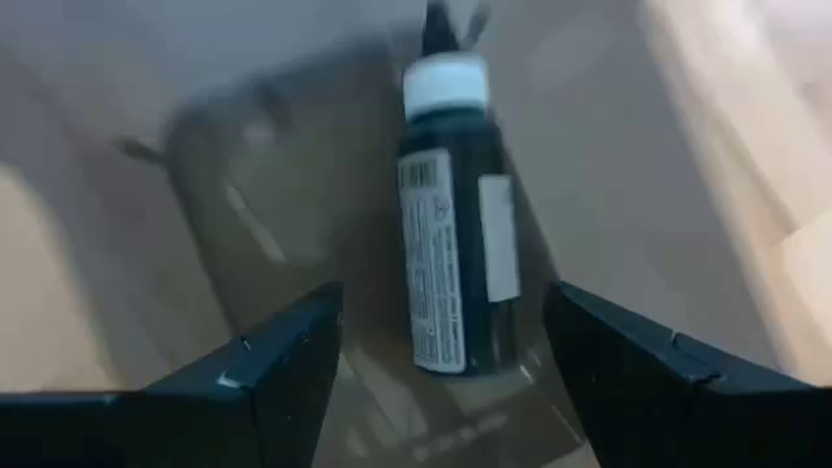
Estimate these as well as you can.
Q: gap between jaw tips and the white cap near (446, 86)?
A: 59mm
